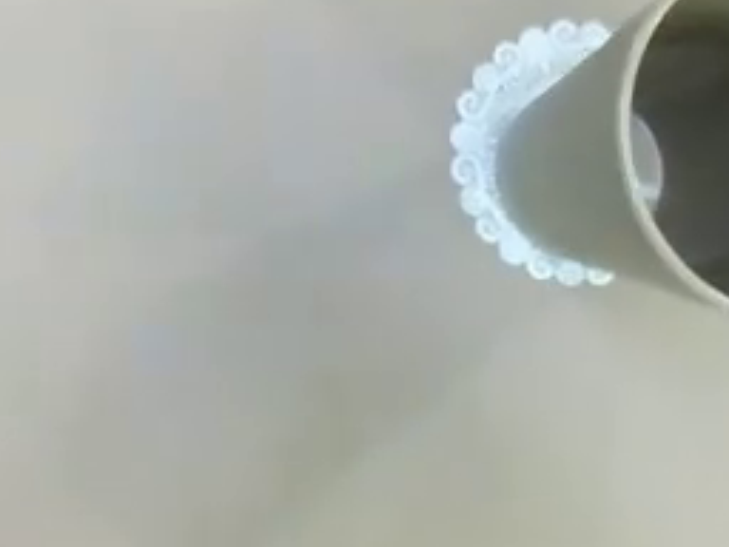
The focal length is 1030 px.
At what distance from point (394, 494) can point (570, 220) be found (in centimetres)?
13.7

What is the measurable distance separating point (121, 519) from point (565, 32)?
9.54 inches

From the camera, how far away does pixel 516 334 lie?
0.377 m

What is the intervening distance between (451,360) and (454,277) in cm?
3.0

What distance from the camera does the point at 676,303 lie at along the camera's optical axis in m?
0.383

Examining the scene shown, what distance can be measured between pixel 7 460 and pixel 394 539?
0.147m

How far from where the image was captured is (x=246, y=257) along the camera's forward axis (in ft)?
1.198

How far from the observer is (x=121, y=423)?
36.2 cm

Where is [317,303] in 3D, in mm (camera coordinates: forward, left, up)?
(369, 17, -10)

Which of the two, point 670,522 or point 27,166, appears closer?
point 27,166

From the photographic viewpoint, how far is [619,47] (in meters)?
0.236

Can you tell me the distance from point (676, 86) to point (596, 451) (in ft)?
0.460

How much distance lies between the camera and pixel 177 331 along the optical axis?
14.29 inches

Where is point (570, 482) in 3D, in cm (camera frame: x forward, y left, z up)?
(38.2, -7.8, -7.9)

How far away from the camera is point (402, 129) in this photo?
1.212ft

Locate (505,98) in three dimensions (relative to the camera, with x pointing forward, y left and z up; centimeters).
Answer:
(37.3, -5.1, 6.5)

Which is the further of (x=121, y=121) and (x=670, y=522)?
(x=670, y=522)

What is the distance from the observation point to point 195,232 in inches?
14.27

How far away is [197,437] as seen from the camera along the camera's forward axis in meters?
0.365
